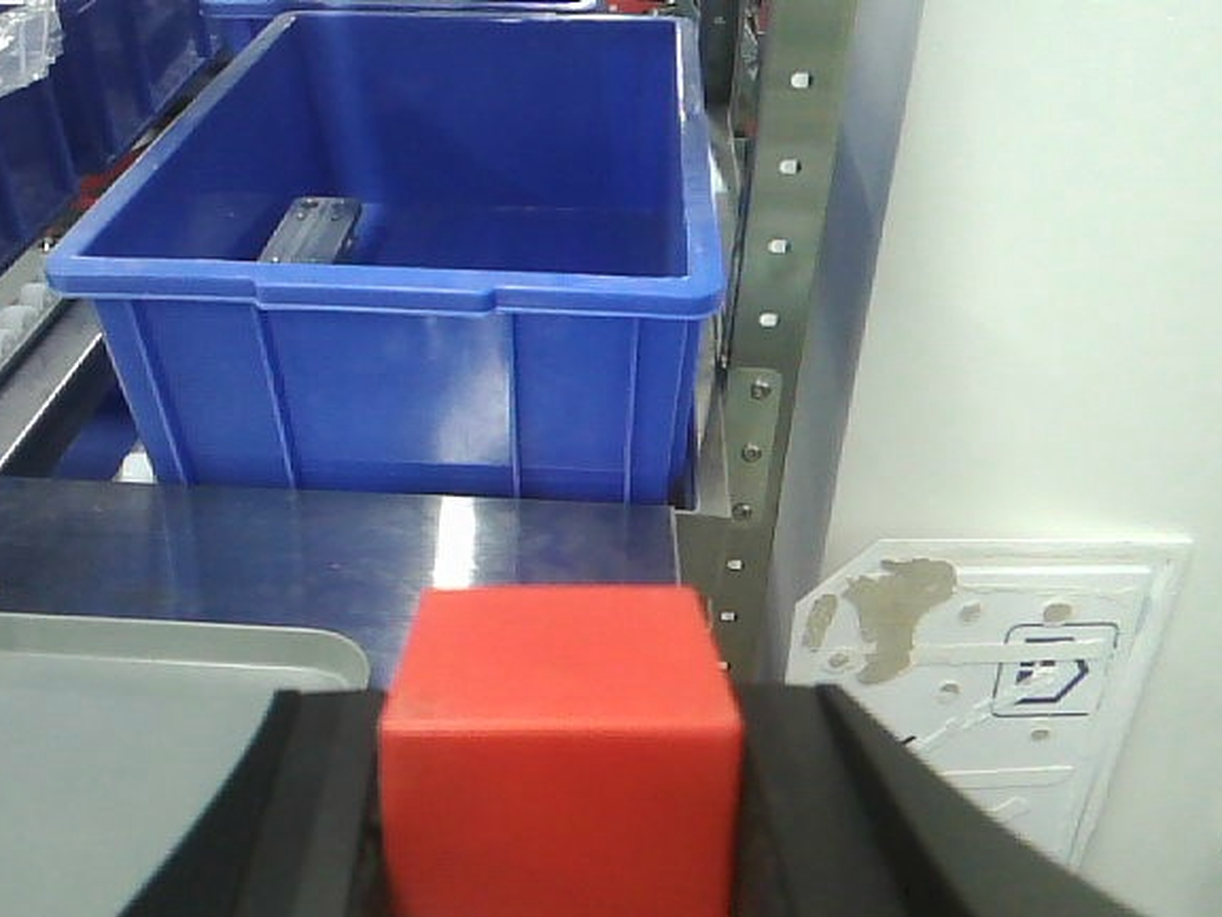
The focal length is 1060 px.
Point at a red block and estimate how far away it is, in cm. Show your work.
Position in the image: (563, 722)
Edges: (382, 802), (735, 802)
Size in pixels = 735 - 382 = 353 px
True size ≈ 3.1 cm
Depth = focal length · true size / size in pixels = 1060 · 3.1 / 353 = 9.3 cm
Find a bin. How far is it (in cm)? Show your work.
Position in the image: (497, 344)
Edges: (66, 235), (721, 262)
Size in pixels = √((721 - 66)² + (262 - 235)²) = 656 px
True size ≈ 34.4 cm
Depth = focal length · true size / size in pixels = 1060 · 34.4 / 656 = 55.6 cm
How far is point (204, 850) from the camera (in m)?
0.087
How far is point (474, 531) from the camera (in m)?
0.578
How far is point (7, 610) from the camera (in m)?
0.514
